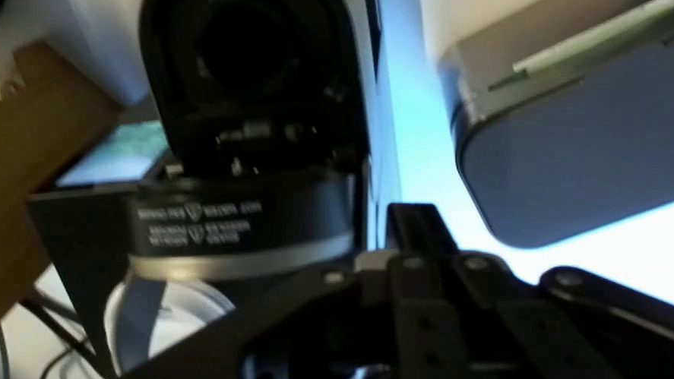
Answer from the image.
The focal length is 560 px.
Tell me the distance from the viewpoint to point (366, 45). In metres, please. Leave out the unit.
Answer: 0.307
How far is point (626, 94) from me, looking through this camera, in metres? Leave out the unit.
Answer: 0.372
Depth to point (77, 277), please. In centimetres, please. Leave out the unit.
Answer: 33.7
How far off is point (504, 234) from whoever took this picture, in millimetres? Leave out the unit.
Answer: 425
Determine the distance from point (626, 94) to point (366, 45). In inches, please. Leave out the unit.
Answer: 7.3
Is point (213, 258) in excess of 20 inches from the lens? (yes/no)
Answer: No.
